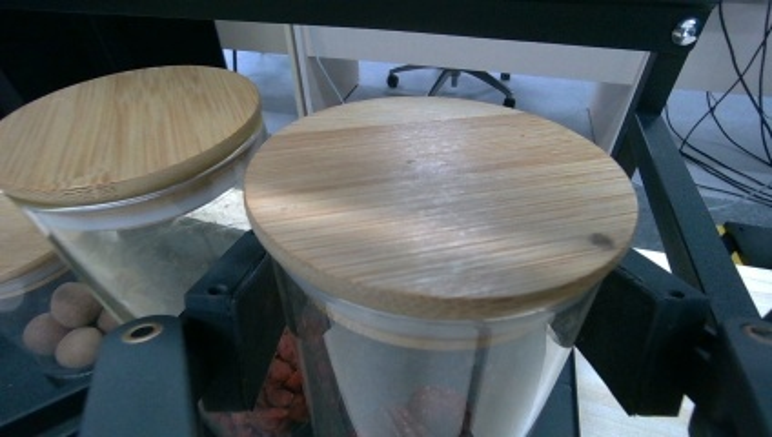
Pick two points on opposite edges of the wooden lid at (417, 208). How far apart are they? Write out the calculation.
Physical size: about 5.2 cm
Opposite edges: (248, 208), (636, 208)
Size in the image = 636 - 248 = 388 px
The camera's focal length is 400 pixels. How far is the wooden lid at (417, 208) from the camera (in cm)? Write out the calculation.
Depth = focal length * physical size / size in the image = 400 * 5.2 / 388 = 5.4 cm
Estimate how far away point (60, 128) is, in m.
0.10
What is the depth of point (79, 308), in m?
0.19
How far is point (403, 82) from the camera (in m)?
2.07
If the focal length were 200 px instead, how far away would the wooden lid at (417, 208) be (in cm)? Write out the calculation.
Depth = focal length * physical size / size in the image = 200 * 5.2 / 388 = 2.7 cm
